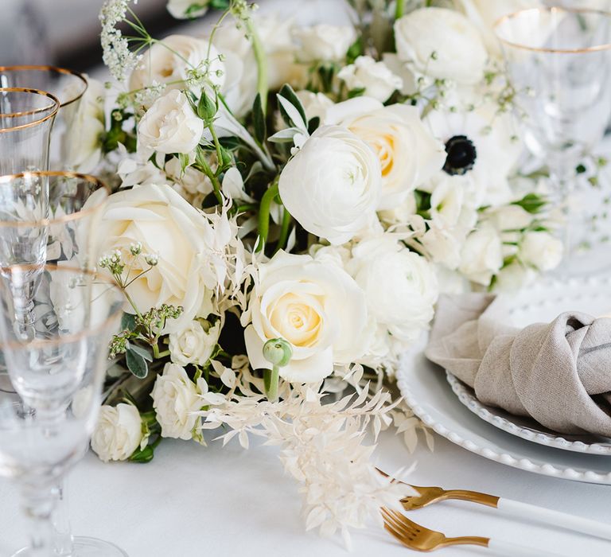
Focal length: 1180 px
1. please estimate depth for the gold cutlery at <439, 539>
73.5 cm.
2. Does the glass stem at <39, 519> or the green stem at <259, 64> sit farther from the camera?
The green stem.
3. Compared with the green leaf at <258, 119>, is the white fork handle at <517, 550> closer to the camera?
Yes.
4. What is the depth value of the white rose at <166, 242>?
78.2 cm.
